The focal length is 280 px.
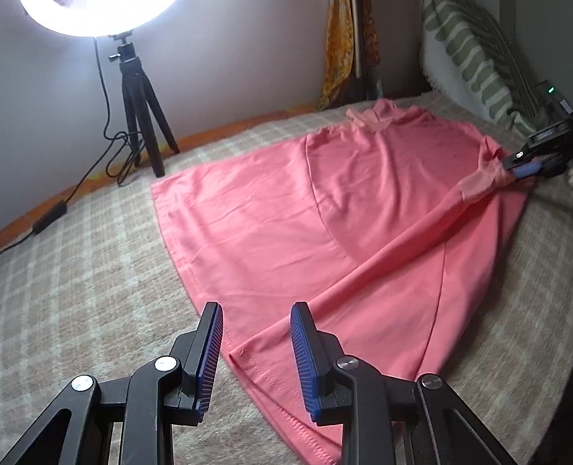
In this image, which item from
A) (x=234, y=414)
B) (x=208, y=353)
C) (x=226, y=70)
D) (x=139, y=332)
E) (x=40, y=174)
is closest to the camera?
(x=208, y=353)

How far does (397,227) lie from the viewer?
0.272 metres

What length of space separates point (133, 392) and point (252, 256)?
194 mm

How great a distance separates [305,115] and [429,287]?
1.383 ft

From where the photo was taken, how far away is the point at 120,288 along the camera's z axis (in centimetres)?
22.9

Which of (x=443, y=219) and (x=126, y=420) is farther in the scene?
(x=443, y=219)

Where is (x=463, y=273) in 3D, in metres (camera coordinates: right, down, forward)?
(0.165, 0.037, 0.219)

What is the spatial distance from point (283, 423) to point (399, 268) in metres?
0.158

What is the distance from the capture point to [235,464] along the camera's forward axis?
0.126 m

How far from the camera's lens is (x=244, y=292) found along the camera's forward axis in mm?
221

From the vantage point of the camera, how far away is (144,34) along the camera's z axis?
31.7 cm

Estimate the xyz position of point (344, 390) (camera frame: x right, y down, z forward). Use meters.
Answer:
(0.017, 0.043, 0.068)

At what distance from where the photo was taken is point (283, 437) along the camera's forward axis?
0.139 metres

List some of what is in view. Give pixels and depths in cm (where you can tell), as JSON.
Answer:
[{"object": "yellow cloth", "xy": [343, 39], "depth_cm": 50.2}, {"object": "green-striped pillow", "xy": [473, 52]}, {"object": "black tripod", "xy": [143, 103], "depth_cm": 32.2}, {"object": "folded sleeve", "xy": [487, 181], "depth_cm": 29.1}, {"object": "pink T-shirt", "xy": [354, 217], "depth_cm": 28.4}, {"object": "checked blanket", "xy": [56, 300], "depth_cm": 21.4}]

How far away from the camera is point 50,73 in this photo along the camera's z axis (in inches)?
9.83

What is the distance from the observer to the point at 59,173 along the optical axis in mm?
348

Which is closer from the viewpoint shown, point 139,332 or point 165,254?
point 139,332

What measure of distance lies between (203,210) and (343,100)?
452mm
